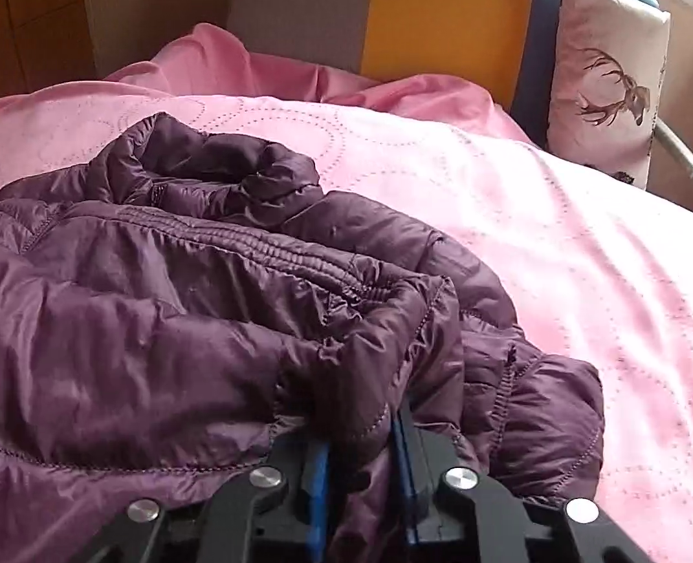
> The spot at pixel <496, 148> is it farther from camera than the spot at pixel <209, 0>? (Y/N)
N
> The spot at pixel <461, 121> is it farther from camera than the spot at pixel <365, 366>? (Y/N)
Y
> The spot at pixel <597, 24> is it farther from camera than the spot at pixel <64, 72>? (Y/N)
N
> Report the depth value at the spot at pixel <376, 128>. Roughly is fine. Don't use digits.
Thirty-eight centimetres
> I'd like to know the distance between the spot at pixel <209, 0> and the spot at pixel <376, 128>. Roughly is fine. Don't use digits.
One hundred eleven centimetres
